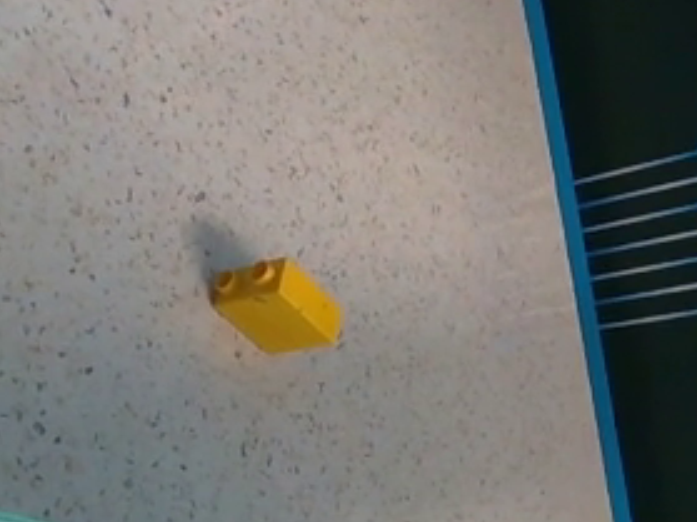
How far off is the small orange-yellow brick from whoever took this picture? Roughly is fine.
Maybe 35 centimetres.
Quick check: width of the small orange-yellow brick? Roughly is fine.
Looks like 4 centimetres.
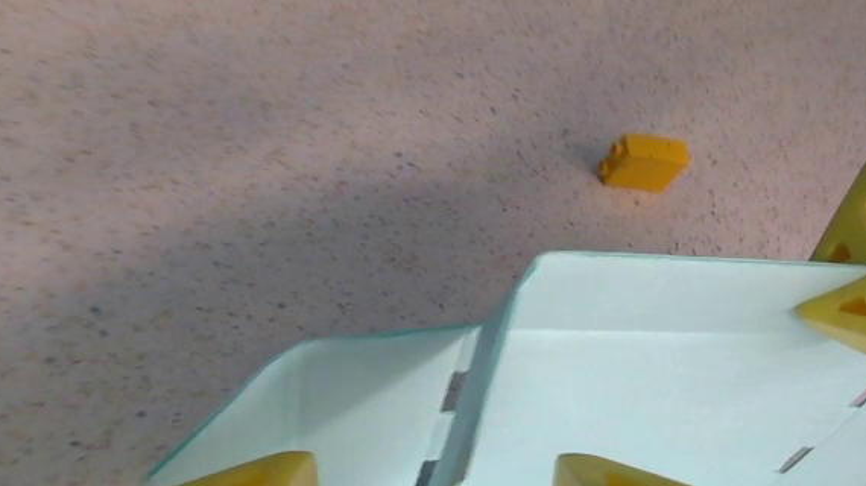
How far off is the tiny orange-yellow block from whoever took this picture? Roughly is fine.
Maybe 33 centimetres.
Quick check: width of the tiny orange-yellow block? Roughly is fine.
Looks like 5 centimetres.
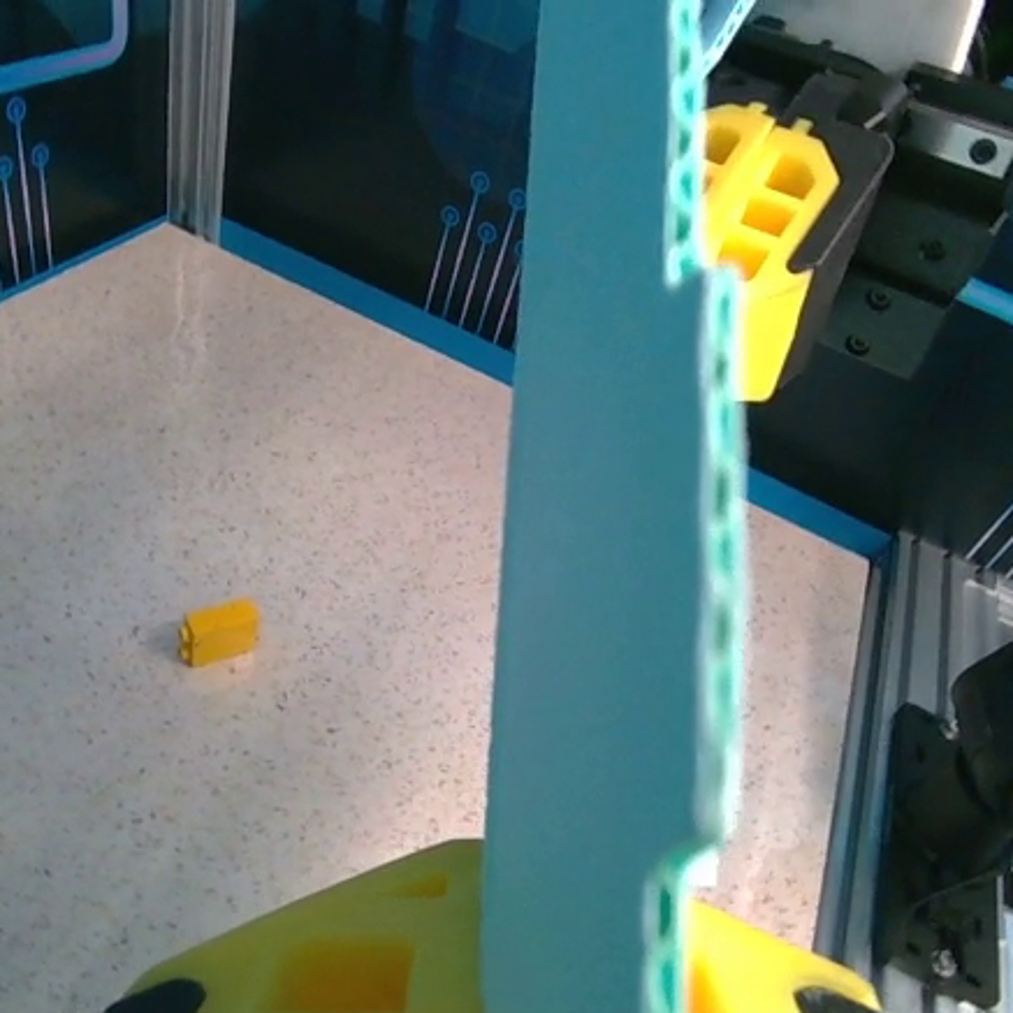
How far off is the sheet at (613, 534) from whoever took this picture? Roughly is fine.
Maybe 5 centimetres.
